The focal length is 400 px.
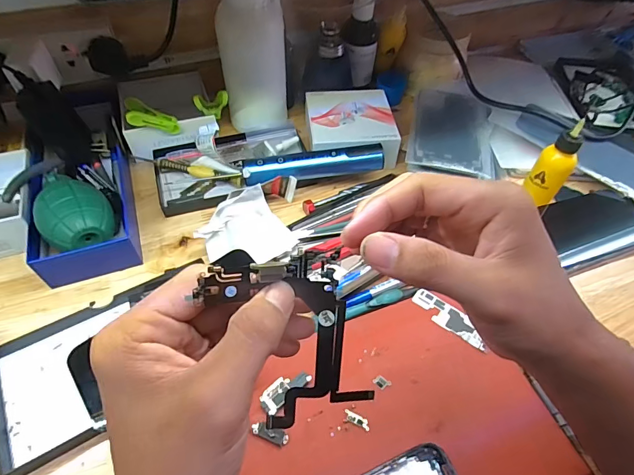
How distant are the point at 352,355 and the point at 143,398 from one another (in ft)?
0.670

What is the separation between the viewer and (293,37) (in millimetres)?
499

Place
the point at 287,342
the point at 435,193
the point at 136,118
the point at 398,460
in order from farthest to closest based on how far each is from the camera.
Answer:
the point at 136,118 → the point at 398,460 → the point at 287,342 → the point at 435,193

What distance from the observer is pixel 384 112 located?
1.534 ft

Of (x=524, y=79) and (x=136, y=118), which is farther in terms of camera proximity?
(x=524, y=79)

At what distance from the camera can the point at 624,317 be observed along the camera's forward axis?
0.358m

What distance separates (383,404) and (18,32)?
49.0 centimetres

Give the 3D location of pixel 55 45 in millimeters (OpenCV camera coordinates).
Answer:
(-267, -197, 414)

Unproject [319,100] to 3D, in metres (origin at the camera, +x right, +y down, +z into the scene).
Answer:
(0.003, -0.169, 0.486)

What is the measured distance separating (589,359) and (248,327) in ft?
0.532

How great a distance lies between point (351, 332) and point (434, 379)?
78mm

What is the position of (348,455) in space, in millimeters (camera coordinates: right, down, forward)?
(23, 160, 289)

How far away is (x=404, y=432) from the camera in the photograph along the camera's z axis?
0.980 ft

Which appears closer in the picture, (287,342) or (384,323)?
(287,342)

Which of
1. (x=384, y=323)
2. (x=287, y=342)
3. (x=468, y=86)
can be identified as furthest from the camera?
(x=468, y=86)

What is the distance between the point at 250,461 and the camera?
28.1cm

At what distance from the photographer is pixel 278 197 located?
0.445 metres

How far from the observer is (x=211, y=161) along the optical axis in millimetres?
443

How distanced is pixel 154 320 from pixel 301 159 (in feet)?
0.930

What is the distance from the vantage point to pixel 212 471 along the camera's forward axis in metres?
0.148

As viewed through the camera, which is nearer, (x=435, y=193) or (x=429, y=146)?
(x=435, y=193)

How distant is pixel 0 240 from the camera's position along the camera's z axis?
0.374 meters

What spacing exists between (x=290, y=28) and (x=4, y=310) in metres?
0.428
